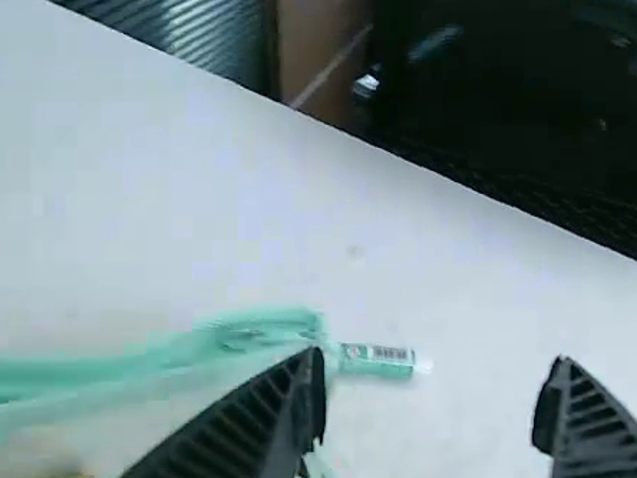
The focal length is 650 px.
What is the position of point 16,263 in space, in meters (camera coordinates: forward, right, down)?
(0.447, -0.199, 0.017)

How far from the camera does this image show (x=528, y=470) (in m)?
0.375

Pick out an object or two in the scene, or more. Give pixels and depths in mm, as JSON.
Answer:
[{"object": "marker", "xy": [375, 359], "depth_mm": 403}]

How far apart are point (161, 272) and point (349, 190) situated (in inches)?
6.47

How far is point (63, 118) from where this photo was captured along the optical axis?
553 mm

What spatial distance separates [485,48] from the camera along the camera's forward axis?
0.603 metres

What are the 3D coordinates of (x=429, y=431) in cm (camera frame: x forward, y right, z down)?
(38.7, 6.8, 11.7)

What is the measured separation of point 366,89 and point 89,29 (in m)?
0.326

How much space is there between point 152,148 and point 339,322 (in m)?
0.220

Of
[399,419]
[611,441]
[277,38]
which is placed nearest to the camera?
[611,441]

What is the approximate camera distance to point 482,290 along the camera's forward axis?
46.7cm

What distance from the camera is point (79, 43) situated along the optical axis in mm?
627

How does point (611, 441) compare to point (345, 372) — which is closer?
point (611, 441)

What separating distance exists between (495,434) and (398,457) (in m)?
0.065

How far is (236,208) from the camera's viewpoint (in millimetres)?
501

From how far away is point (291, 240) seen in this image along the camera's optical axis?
48.4cm

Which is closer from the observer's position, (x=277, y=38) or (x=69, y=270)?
(x=69, y=270)

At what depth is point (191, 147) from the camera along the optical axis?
0.544 metres
